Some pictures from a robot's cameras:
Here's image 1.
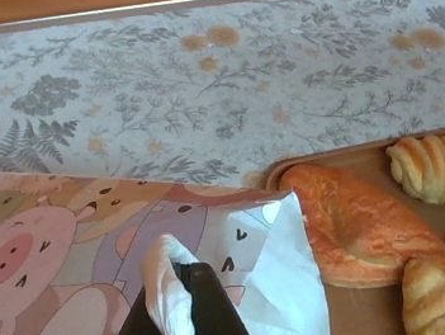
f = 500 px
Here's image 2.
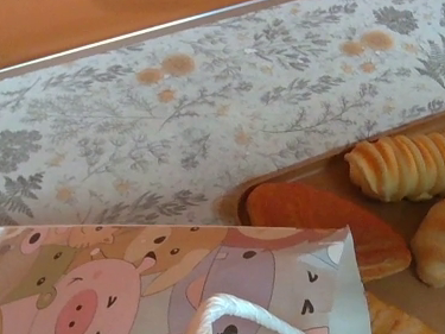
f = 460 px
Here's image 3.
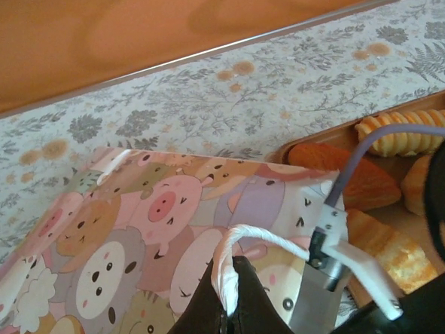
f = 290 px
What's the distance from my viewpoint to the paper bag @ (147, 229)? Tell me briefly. I'd say 21 centimetres.
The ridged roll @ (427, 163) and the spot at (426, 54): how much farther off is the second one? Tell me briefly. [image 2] Something like 17 centimetres.
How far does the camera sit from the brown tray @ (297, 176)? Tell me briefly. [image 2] Roughly 47 centimetres.
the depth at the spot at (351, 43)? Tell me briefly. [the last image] Estimated at 57 centimetres.
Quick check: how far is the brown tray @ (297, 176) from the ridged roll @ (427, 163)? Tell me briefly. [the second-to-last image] They're about 12 centimetres apart.
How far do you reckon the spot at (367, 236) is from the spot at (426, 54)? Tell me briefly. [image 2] About 33 centimetres apart.
